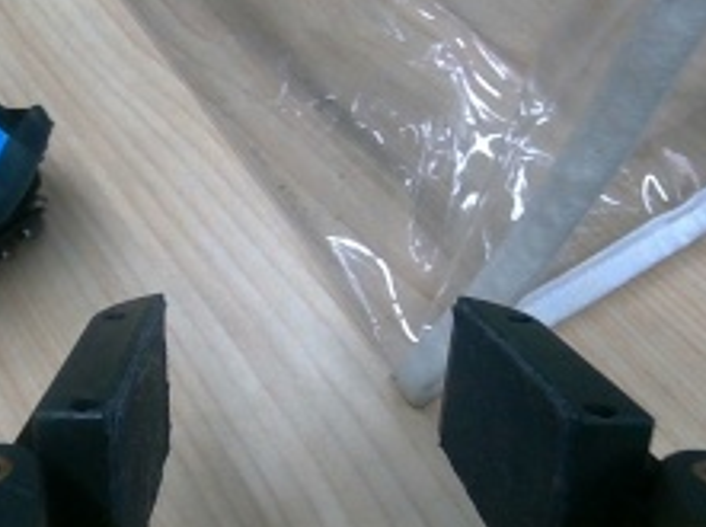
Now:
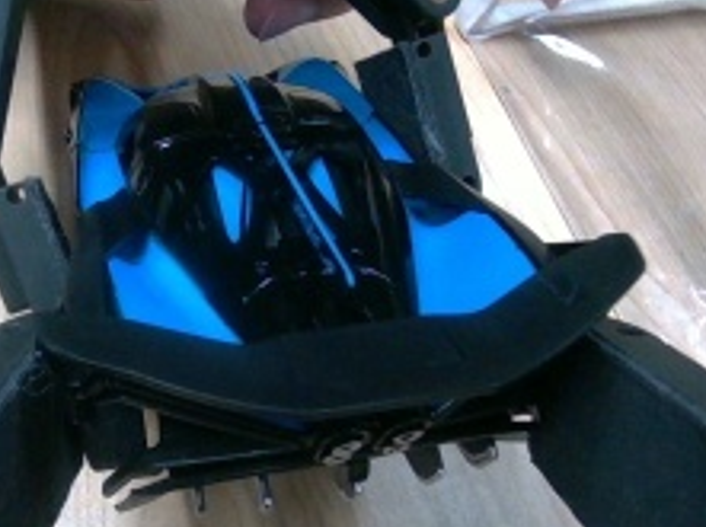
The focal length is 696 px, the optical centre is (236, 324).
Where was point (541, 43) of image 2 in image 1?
out of view
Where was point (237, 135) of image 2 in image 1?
moved
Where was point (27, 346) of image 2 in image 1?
moved
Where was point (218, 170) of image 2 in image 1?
moved
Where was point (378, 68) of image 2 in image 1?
moved
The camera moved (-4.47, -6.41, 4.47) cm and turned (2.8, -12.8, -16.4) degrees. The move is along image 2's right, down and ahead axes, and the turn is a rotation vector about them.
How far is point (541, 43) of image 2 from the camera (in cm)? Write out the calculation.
In image 1: out of view, so can't triangulate
Estimated depth ≈ 23.0 cm
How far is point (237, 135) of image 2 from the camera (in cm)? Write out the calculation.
In image 1: it moved, so can't triangulate
Estimated depth ≈ 9.2 cm
